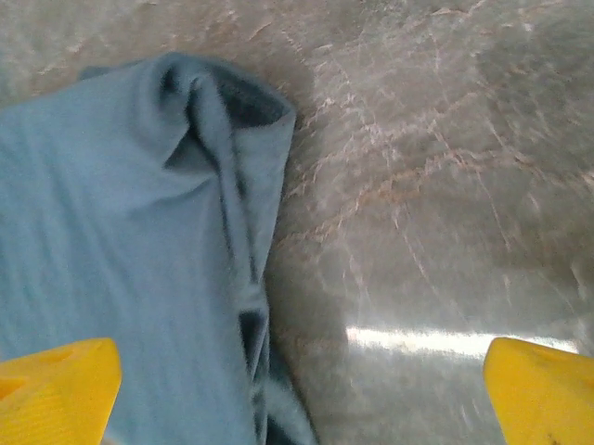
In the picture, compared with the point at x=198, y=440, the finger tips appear higher.
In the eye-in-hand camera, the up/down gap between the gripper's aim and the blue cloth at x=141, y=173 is 3.4 centimeters up.
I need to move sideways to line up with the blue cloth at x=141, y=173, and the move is 5.3 centimeters to the left.
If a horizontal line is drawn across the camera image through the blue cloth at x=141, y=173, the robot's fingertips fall below it.
